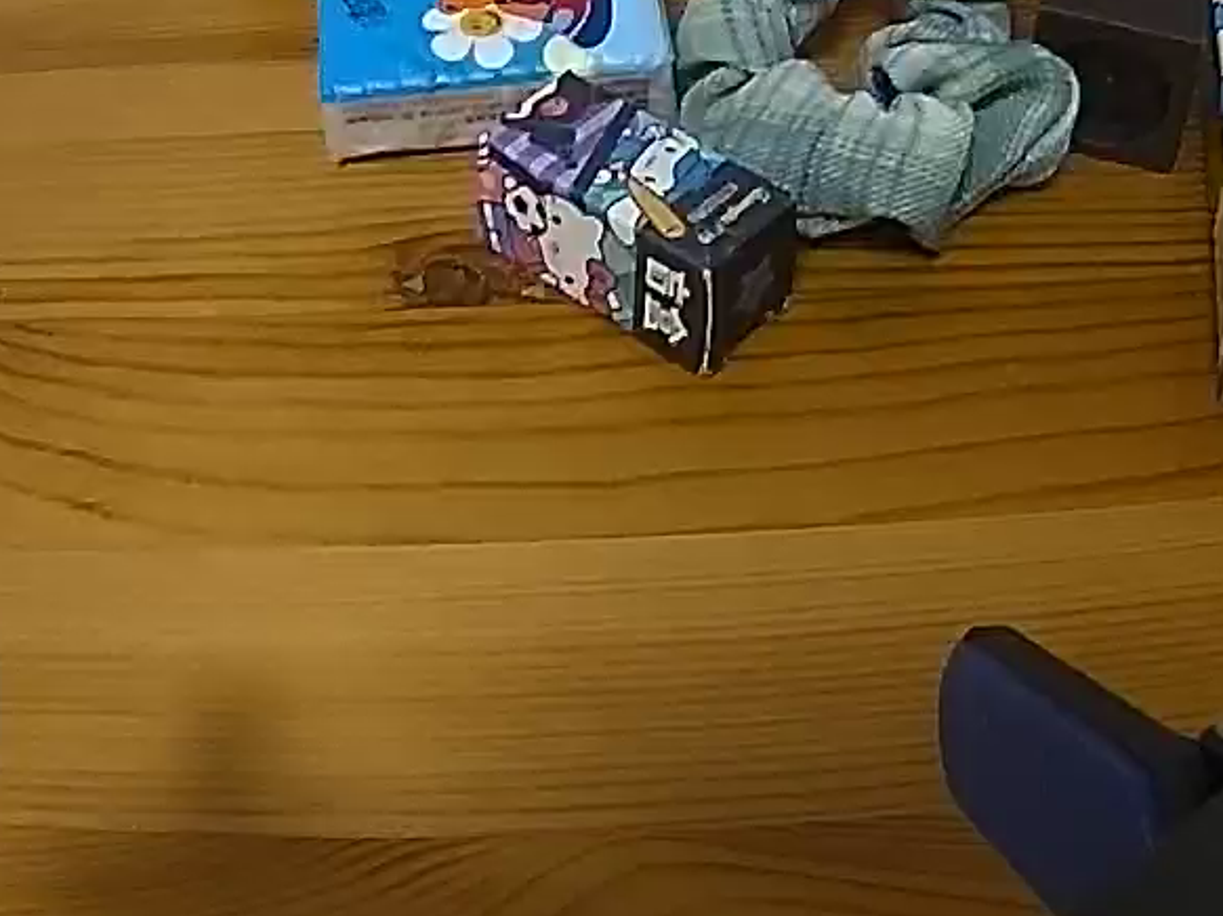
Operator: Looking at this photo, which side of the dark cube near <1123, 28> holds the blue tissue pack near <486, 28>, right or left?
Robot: left
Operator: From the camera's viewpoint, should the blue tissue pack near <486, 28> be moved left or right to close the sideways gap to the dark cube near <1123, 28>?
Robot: right
